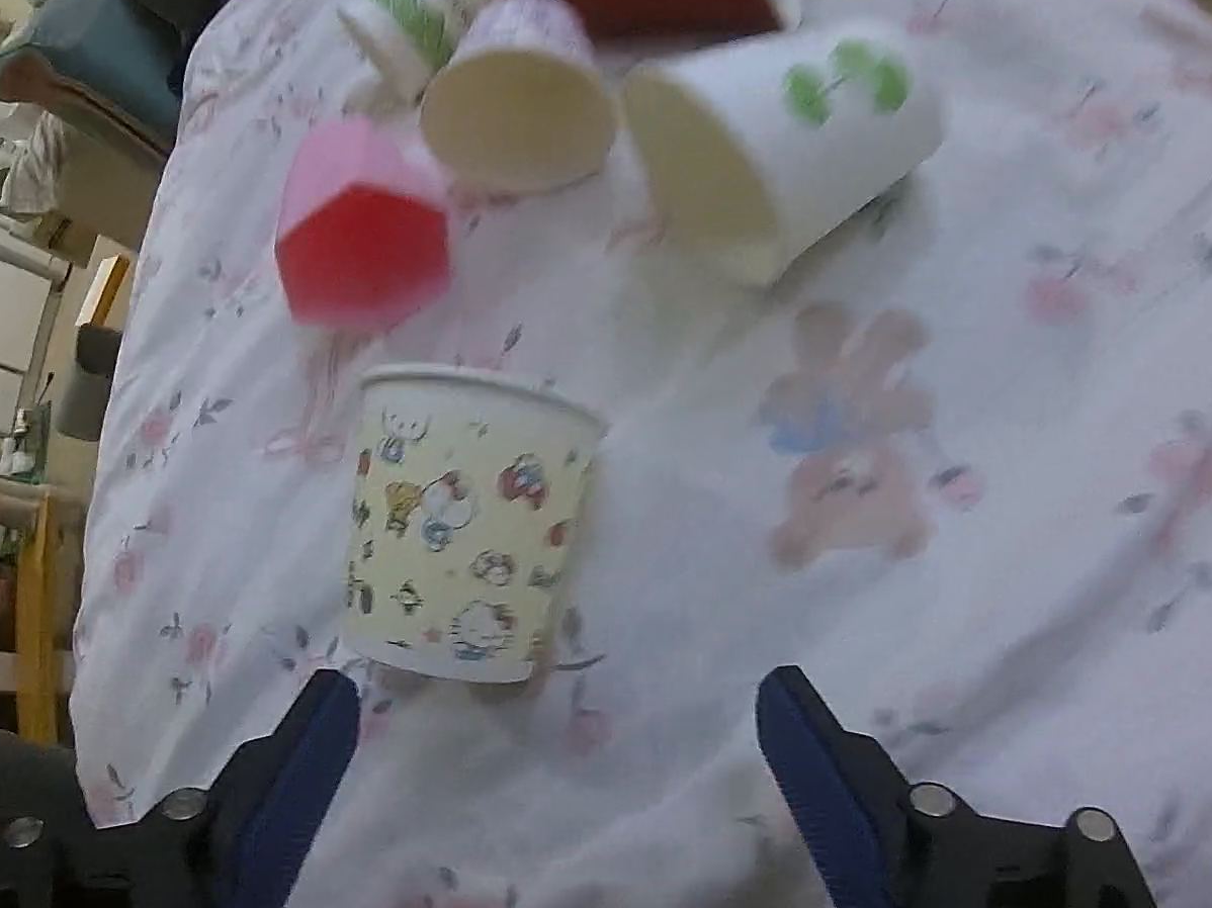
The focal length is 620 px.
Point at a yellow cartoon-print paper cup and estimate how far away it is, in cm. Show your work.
Location: (472, 463)
Opposite edges: (446, 677), (488, 373)
Span in pixels = √((488 − 446)² + (677 − 373)²) = 307 px
True span ≈ 7.6 cm
Depth = focal length × true span ÷ span in pixels = 620 × 7.6 ÷ 307 = 15.3 cm
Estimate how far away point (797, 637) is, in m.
0.15
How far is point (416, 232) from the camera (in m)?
0.20
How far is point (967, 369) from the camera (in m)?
0.14
